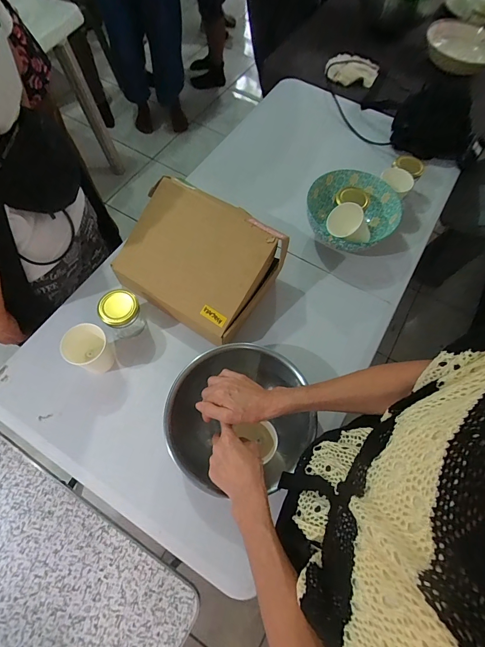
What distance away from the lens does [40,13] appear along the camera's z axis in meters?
1.123

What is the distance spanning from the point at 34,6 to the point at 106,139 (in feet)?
1.587

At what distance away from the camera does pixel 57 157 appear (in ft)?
2.093

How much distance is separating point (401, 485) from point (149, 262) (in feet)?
1.704

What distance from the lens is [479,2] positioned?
128.8 cm

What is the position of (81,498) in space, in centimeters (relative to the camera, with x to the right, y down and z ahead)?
(-28.3, 30.6, 58.0)

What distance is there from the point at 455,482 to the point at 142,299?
0.603 meters

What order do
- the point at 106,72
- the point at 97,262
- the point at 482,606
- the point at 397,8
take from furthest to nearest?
the point at 106,72 > the point at 397,8 > the point at 97,262 > the point at 482,606

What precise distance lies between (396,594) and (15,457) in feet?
2.120

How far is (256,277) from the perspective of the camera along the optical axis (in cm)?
59.4

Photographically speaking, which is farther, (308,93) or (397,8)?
(397,8)

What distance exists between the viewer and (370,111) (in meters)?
0.989

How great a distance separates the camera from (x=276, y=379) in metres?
0.576

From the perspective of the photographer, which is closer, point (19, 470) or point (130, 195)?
point (19, 470)

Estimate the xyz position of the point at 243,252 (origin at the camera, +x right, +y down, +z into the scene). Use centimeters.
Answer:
(0.2, -12.9, 60.3)

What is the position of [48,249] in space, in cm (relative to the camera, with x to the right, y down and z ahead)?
(-38.4, -14.6, 65.4)

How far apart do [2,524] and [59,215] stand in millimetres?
573

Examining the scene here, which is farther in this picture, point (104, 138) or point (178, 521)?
point (104, 138)

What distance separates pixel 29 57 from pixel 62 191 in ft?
1.540

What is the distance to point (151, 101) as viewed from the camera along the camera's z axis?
1.728 metres

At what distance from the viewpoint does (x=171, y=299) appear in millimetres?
611

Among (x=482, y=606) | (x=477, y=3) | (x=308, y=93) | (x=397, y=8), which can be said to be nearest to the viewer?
(x=482, y=606)

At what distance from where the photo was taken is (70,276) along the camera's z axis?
761mm
